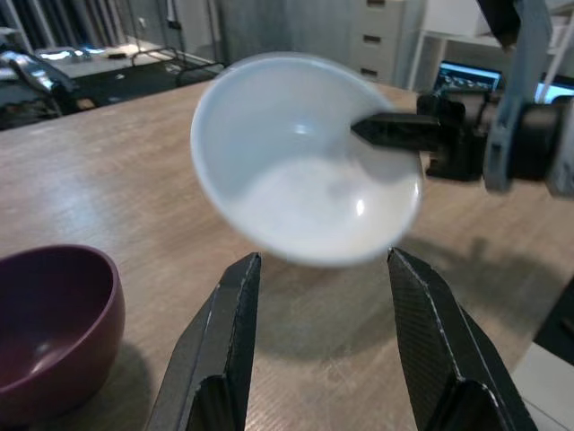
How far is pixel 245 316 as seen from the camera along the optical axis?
0.080m

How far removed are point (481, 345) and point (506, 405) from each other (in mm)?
12

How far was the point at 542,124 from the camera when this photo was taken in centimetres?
20.7

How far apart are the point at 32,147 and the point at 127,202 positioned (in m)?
0.229

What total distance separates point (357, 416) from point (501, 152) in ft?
0.564

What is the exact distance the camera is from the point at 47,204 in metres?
0.382

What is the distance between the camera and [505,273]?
0.297 meters

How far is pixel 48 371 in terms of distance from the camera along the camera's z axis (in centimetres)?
16.1

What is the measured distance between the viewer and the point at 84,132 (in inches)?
21.39

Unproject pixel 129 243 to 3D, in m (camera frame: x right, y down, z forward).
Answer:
(-0.144, 0.026, 0.327)

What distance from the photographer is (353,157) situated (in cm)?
28.5

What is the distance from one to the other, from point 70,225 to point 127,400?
20.8cm

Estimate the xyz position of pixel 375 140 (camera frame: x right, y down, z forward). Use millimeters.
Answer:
(62, -54, 267)

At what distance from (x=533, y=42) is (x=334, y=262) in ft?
0.574

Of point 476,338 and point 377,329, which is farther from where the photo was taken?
point 377,329

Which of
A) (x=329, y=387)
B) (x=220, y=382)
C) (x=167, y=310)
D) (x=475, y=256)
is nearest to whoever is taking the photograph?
(x=220, y=382)

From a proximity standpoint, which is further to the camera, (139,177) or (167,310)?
(139,177)

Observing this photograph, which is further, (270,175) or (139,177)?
(139,177)

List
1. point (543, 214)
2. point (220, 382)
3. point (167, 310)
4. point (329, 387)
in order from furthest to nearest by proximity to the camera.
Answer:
1. point (543, 214)
2. point (167, 310)
3. point (329, 387)
4. point (220, 382)

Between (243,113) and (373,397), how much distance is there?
0.659ft

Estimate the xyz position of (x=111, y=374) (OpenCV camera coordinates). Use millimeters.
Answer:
(-109, 98, 222)

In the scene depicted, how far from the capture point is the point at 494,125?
8.35 inches

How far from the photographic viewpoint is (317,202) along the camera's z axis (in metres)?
0.268
